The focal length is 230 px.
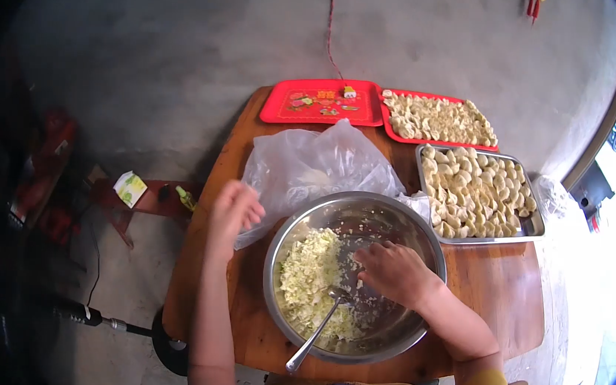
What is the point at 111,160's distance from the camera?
5.512 ft

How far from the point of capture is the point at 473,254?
0.36 meters

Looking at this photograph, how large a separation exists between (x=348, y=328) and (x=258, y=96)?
0.74 meters

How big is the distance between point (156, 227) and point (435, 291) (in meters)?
1.75

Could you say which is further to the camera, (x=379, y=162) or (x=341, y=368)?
(x=379, y=162)

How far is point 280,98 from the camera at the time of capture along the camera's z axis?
714mm

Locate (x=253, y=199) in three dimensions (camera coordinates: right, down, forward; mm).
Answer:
(-85, 11, 347)

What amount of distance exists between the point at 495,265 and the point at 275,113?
71.5 cm

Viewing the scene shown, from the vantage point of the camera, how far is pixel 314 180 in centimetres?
45.8

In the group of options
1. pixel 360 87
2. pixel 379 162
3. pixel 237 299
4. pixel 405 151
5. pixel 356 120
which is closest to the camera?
pixel 237 299

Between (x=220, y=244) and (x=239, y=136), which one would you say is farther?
(x=239, y=136)

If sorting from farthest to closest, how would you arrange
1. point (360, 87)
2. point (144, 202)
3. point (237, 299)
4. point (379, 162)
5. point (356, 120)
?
point (144, 202) > point (360, 87) > point (356, 120) > point (379, 162) > point (237, 299)

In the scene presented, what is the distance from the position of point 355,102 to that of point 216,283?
2.125ft

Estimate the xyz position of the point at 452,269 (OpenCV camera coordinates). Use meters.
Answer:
(0.277, 0.152, 0.361)

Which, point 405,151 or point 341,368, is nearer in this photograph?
point 341,368

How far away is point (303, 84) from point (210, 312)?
0.74m

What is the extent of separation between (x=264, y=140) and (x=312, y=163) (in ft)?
0.41

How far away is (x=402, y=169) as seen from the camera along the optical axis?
0.52 m

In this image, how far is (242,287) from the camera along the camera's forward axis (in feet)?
1.31

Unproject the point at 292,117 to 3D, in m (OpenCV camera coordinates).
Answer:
(-0.049, -0.224, 0.660)

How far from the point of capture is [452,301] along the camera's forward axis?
0.22 metres

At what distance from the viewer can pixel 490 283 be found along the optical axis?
325 millimetres

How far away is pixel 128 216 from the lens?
4.298ft
